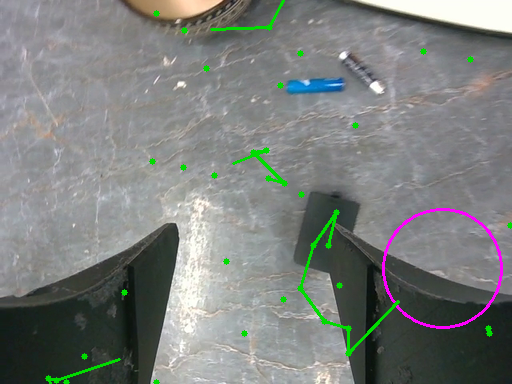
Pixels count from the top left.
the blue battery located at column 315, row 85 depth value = 23.7cm
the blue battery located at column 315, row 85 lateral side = right
